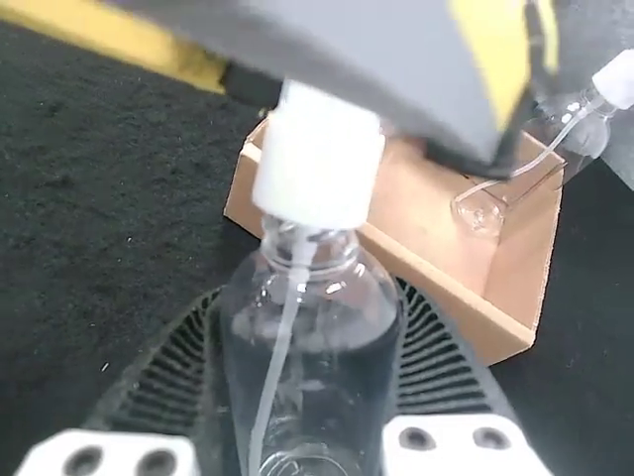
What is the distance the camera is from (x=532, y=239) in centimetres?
25.7

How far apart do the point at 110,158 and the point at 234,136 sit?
0.07 m

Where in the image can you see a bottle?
(306,377)

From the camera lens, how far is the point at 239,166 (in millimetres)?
208

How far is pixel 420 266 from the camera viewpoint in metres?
0.20

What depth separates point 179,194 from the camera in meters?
0.24

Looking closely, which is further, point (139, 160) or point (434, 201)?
point (434, 201)

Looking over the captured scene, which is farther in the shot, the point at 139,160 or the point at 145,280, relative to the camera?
the point at 139,160

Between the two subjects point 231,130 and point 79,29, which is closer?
point 79,29

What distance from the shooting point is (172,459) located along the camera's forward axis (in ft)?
0.24

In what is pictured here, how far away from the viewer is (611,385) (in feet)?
0.86

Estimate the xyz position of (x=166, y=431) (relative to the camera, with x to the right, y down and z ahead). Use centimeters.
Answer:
(-2.6, 3.6, 8.1)

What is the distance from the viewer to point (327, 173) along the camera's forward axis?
0.281 feet

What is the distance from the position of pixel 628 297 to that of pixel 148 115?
0.34m

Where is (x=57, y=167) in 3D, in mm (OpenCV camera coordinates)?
(-124, -32, 222)

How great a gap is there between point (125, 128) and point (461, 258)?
8.23 inches

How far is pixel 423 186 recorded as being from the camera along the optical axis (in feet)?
0.99

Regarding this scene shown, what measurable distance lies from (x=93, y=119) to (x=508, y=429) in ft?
0.80
